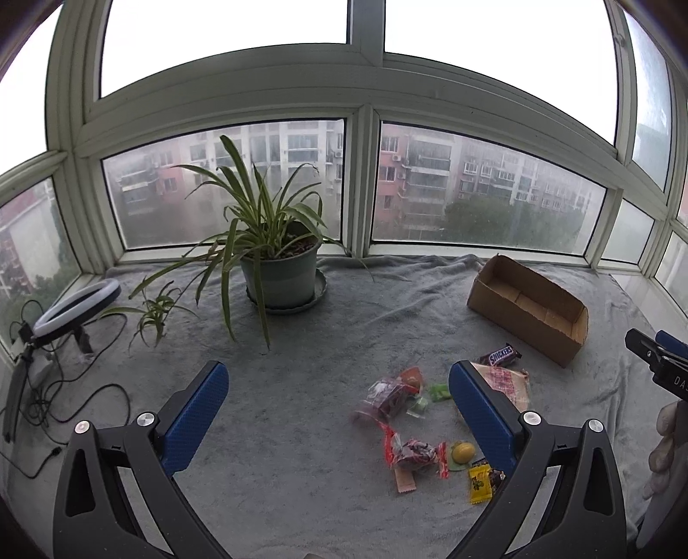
distance camera to point 128,217	52.9cm
point 241,72 range from camera	32.0cm
d(point 287,128, point 119,371)	53.8cm
dist point 241,72 to point 128,217	48.8cm
direct distance point 350,138–point 240,420	48.9cm
range to point 331,130	45.7cm
